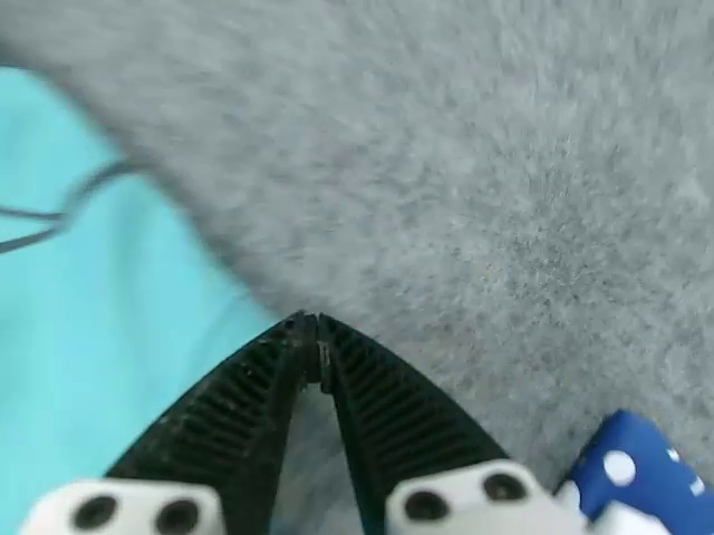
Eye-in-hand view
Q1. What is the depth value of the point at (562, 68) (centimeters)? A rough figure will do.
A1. About 18 centimeters

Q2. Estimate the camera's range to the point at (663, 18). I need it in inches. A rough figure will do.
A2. About 7 inches

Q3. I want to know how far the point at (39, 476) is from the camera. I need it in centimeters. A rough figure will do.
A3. About 14 centimeters

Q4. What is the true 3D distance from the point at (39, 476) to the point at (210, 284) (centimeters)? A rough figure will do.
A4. About 7 centimeters

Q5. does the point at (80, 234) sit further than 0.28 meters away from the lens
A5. No

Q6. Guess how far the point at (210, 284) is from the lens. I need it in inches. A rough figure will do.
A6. About 6 inches

